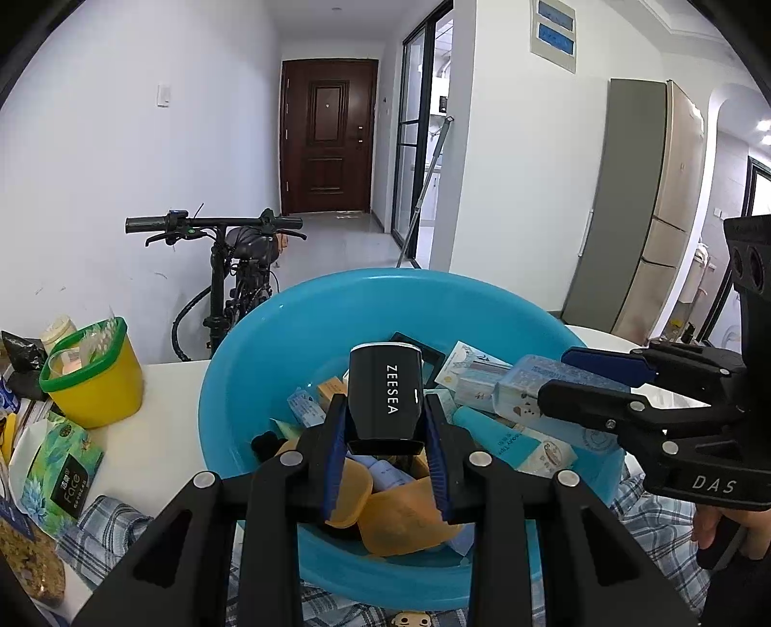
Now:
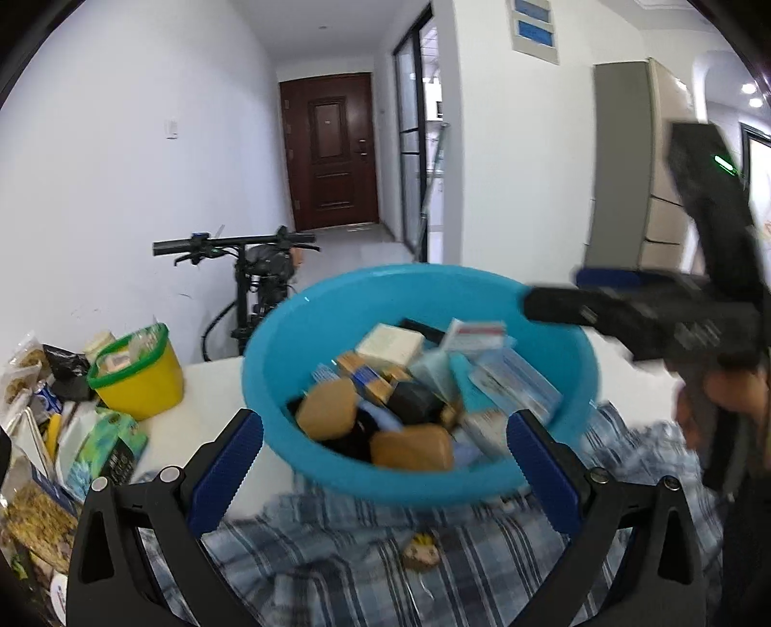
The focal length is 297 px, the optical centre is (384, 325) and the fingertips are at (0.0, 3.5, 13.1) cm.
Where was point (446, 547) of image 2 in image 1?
[441, 620]
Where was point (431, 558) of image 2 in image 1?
[421, 625]
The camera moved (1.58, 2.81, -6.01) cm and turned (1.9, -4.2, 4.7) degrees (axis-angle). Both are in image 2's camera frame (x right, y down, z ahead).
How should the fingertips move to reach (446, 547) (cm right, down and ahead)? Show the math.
Match in image 1: (441, 620)
Lens distortion: too large to triangulate
Depth by eye: about 18.6 cm
Right of the camera: about 5.0 cm
Down from the camera: about 17.9 cm
Offset = (right, down, depth) - fingertips = (5.0, 17.9, 18.6) - (0.0, 3.5, 13.1) = (5.0, 14.4, 5.5) cm
Between the fingers? no
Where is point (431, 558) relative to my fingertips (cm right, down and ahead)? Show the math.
Match in image 1: (421, 625)
Lens distortion: too large to triangulate
Depth by eye: about 16.7 cm
Right of the camera: about 3.4 cm
Down from the camera: about 17.2 cm
Offset = (right, down, depth) - fingertips = (3.4, 17.2, 16.7) - (0.0, 3.5, 13.1) = (3.4, 13.7, 3.6) cm
Between the fingers? no
